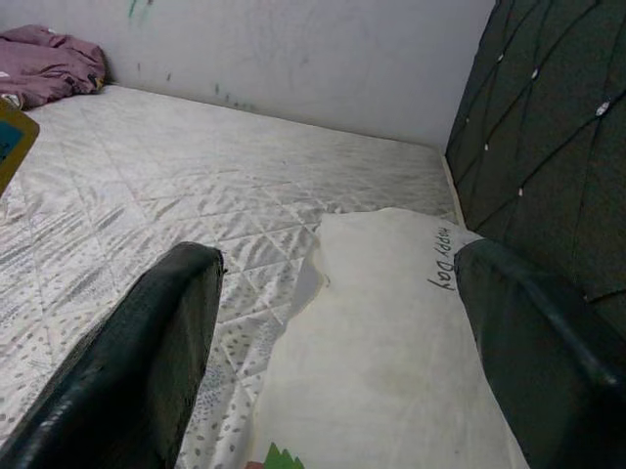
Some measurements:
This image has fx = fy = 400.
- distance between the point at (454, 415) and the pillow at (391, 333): 9.1 cm
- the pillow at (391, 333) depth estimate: 38.3 cm
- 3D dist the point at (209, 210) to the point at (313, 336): 49.0 cm
